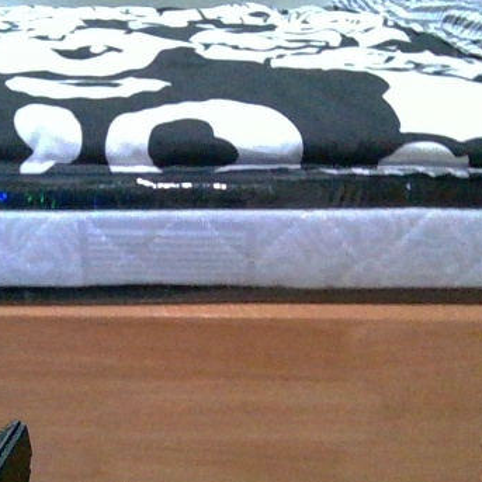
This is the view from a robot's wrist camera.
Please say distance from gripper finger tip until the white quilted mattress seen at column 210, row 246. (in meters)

0.262

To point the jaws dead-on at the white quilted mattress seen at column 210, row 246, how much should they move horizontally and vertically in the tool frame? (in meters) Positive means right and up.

(-0.008, -0.069)

